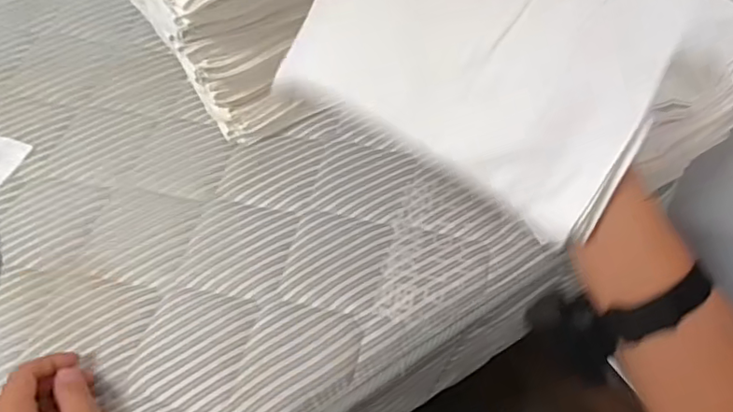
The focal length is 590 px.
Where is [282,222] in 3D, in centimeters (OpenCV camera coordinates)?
(-8.1, 1.6, 64.6)

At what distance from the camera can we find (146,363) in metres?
0.570

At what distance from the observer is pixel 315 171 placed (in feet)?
2.229

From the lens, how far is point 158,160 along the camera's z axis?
0.716 meters

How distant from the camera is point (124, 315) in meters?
0.606

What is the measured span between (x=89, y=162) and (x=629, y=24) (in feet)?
1.985

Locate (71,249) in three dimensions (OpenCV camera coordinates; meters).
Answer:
(-0.284, 0.040, 0.659)

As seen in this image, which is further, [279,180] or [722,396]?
[279,180]

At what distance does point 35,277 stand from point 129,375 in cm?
16.1

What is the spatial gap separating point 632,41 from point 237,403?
0.425 m

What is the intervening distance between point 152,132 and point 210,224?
161 mm

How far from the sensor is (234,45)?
0.611 m

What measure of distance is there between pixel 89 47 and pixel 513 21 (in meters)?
0.642

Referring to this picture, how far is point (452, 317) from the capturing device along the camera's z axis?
569 millimetres

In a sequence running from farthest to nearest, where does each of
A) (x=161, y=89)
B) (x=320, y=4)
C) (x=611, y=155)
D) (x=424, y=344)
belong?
(x=161, y=89) → (x=424, y=344) → (x=320, y=4) → (x=611, y=155)

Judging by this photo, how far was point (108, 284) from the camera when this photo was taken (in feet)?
2.073

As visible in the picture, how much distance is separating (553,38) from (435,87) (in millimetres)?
78

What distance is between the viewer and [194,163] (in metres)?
0.707

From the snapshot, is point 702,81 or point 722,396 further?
point 702,81

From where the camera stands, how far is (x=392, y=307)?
1.845ft

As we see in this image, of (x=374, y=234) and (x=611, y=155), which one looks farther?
(x=374, y=234)

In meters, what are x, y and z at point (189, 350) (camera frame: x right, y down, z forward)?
(-0.149, 0.125, 0.571)

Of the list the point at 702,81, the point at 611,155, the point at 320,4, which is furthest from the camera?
the point at 702,81
